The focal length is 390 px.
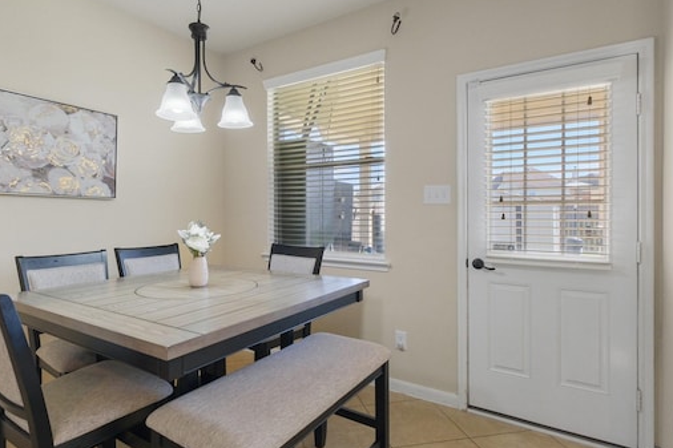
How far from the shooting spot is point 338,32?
2913mm

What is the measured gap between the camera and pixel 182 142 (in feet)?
10.5

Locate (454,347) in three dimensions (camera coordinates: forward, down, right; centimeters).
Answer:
(257, 77, 73)

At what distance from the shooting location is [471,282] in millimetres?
2489

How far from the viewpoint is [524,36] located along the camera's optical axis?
228cm

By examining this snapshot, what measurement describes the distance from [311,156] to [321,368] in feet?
6.42

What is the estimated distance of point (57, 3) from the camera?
91.0 inches

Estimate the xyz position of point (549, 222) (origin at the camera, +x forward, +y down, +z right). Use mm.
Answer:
(2283, -13, 1180)

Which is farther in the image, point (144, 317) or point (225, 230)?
point (225, 230)

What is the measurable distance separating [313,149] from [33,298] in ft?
7.05

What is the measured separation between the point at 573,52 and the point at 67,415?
2.78 metres

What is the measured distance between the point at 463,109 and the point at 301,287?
1493 mm

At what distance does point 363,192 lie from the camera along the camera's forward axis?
295 centimetres

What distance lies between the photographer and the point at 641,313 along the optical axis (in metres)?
2.08

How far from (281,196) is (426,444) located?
208 centimetres

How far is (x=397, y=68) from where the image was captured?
106 inches

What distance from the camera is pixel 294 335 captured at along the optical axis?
2423 mm

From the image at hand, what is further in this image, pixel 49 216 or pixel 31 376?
pixel 49 216

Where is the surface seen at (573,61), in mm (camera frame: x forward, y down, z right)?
(2161, -874, 1263)

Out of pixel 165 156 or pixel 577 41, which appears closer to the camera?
pixel 577 41

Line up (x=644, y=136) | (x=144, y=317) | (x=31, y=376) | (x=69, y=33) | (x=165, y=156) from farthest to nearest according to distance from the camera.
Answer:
(x=165, y=156) > (x=69, y=33) > (x=644, y=136) > (x=144, y=317) > (x=31, y=376)

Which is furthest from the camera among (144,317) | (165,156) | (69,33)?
(165,156)

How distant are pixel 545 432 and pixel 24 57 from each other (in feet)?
12.2
